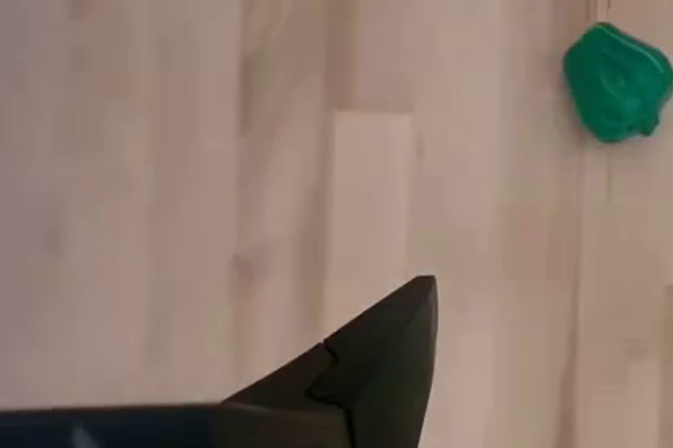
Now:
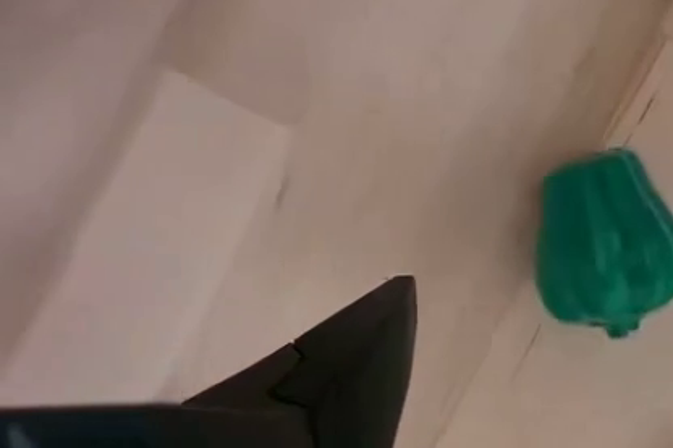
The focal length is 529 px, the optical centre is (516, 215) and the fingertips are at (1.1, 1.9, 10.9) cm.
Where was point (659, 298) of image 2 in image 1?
[659, 93]
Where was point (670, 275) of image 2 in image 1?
[659, 78]
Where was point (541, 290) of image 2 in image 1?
[589, 126]
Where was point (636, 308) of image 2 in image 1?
[647, 105]
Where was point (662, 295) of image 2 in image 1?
[660, 90]
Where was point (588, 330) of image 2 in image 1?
[631, 139]
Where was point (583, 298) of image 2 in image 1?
[612, 114]
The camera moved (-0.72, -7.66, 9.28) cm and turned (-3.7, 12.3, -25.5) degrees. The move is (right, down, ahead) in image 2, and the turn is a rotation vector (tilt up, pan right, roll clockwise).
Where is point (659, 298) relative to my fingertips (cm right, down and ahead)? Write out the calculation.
Match in image 1: (659, 93)
Lens distortion: small
Corrected for the turn = (659, 93) rotated by (3.7, -12.3, 25.5) degrees = (591, 111)
Parallax in y = 111 - 298 = -187 px
Pixels from centre = 111 - 215 = -104 px
Depth = (focal length * move down - pixels from centre * move ahead) / parallax = (529 * (-7.66) - (-104) * 9.28) / (-187) = (-4052.14 - (-965.12)) / (-187) = -3087.02 / (-187) = 16.5 cm
Right of the camera = (x - centre x) * depth / focal length = (659 - 516) * 16.5 / 529 = 4.5 cm
Down from the camera = (y - centre y) * depth / focal length = (298 - 215) * 16.5 / 529 = 2.6 cm
From the fingertips = (right, down, depth) - fingertips = (4.5, 2.6, 16.5) - (1.1, 1.9, 10.9) = (3.4, 0.7, 5.6) cm
Would the fingertips close on that exact spot? no
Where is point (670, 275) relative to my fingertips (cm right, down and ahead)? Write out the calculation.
Match in image 1: (659, 78)
Lens distortion: small
Corrected for the turn = (659, 78) rotated by (3.7, -12.3, 25.5) degrees = (597, 98)
Parallax in y = 98 - 275 = -177 px
Pixels from centre = 98 - 215 = -117 px
Depth = (focal length * move down - pixels from centre * move ahead) / parallax = (529 * (-7.66) - (-117) * 9.28) / (-177) = (-4052.14 - (-1085.76)) / (-177) = -2966.38 / (-177) = 16.8 cm
Right of the camera = (x - centre x) * depth / focal length = (670 - 516) * 16.8 / 529 = 4.9 cm
Down from the camera = (y - centre y) * depth / focal length = (275 - 215) * 16.8 / 529 = 1.9 cm
From the fingertips = (right, down, depth) - fingertips = (4.9, 1.9, 16.8) - (1.1, 1.9, 10.9) = (3.8, 0.0, 5.9) cm
Would the fingertips close on that exact spot? no
